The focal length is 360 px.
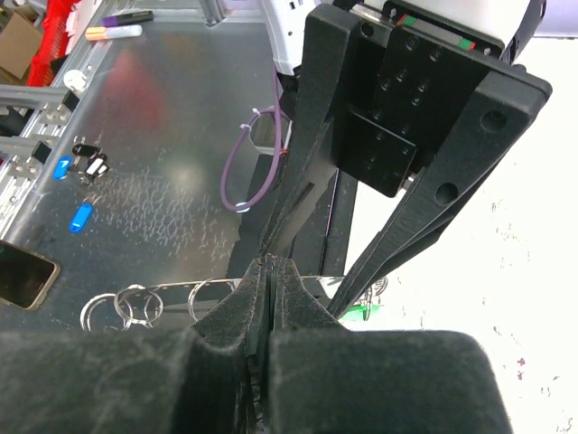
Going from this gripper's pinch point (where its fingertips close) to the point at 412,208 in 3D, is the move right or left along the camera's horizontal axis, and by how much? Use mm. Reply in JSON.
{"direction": "right", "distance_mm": 56}

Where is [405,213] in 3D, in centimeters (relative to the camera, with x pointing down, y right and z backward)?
(-0.2, 4.8, -14.9)

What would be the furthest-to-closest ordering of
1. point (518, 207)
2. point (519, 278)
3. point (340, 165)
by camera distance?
point (518, 207), point (519, 278), point (340, 165)

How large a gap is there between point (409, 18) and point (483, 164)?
0.063 metres

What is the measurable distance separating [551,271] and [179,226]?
1.628 feet

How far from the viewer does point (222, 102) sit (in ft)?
2.019

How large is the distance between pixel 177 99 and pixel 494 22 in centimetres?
59.6

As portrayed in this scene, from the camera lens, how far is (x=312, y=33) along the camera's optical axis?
0.462ft

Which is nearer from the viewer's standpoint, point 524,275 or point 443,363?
point 443,363

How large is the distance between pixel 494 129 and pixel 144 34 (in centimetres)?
79.5

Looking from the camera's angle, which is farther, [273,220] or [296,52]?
[296,52]

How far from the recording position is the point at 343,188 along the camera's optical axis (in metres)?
0.518

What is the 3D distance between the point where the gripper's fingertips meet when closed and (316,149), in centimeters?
5.6

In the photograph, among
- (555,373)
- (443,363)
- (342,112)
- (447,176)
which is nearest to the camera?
(443,363)

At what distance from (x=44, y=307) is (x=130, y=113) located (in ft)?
1.157

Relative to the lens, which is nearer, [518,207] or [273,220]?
[273,220]

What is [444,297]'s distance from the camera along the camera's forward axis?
1.416 feet

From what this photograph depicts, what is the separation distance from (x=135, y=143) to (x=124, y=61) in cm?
22.0

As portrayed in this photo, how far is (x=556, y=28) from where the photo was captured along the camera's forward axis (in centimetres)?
60.9

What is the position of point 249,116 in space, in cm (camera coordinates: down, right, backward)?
(-17.3, -7.0, -59.2)

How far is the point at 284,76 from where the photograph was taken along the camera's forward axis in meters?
0.437

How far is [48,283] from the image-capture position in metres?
0.511

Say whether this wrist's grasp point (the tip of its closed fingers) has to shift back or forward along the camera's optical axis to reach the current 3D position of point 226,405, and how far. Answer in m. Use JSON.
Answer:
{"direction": "back", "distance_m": 0.095}

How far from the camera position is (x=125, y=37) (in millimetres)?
732

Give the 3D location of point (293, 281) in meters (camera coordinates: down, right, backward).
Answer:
(0.019, 0.000, -0.110)

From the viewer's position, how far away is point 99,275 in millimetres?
511

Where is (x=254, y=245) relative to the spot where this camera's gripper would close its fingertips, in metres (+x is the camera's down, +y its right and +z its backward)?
(0.017, -0.046, -0.345)
